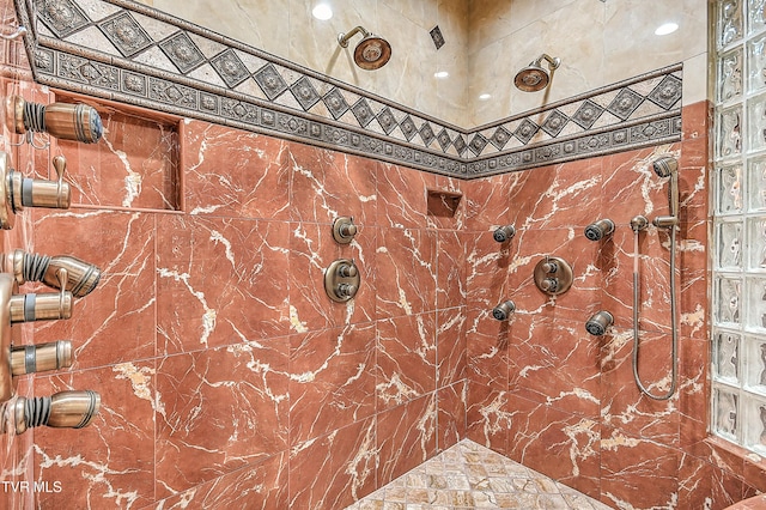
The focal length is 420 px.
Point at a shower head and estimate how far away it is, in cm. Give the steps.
Location: (368, 49)
Edges: (339, 34), (388, 60)
Span in the image = √((388 - 339)² + (60 - 34)²) = 55 px
Real span ≈ 20.8 cm
Depth = focal length × real span / span in the image = 420 × 20.8 / 55 = 158.8 cm
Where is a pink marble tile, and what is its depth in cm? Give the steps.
Location: (115, 290)
Edges: (92, 211), (115, 362)
Span in the image = √((115 - 92)² + (362 - 211)²) = 153 px
Real span ≈ 44.3 cm
Depth = focal length × real span / span in the image = 420 × 44.3 / 153 = 121.6 cm
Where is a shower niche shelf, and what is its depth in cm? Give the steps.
Location: (126, 159)
Edges: (52, 141), (180, 174)
Span in the image = √((180 - 52)² + (174 - 141)²) = 132 px
Real span ≈ 40.7 cm
Depth = focal length × real span / span in the image = 420 × 40.7 / 132 = 129.5 cm
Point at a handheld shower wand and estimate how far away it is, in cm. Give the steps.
Location: (660, 222)
Edges: (652, 399), (664, 157)
Span in the image = √((664 - 652)² + (399 - 157)²) = 242 px
Real span ≈ 88.0 cm
Depth = focal length × real span / span in the image = 420 × 88.0 / 242 = 152.7 cm
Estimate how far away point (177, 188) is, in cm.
135.3
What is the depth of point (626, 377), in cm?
168.8
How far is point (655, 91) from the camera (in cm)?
161.9
